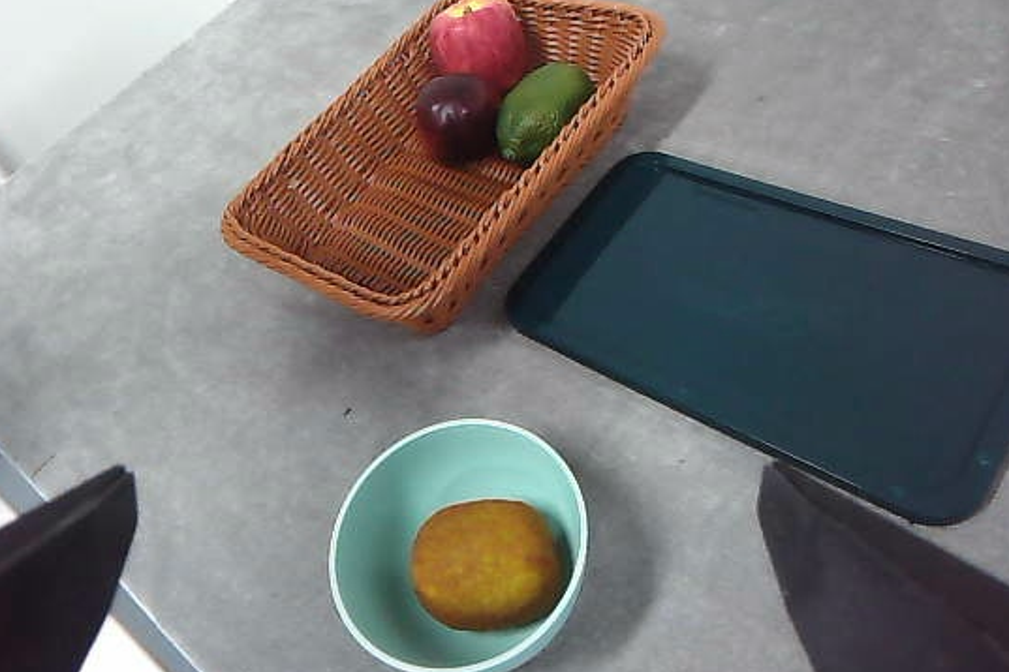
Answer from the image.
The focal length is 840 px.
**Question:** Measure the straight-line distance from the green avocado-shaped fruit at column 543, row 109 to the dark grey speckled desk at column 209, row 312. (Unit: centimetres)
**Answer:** 27 cm

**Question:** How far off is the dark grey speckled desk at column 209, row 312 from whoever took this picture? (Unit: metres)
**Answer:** 0.60 m

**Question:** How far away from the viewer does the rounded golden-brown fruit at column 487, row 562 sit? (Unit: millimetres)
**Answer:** 385 mm

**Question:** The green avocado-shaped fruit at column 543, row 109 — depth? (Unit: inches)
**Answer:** 22 in

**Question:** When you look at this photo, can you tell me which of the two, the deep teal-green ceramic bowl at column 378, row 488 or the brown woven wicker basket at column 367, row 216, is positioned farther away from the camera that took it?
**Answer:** the brown woven wicker basket

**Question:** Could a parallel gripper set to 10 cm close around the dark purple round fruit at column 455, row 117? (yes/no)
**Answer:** yes

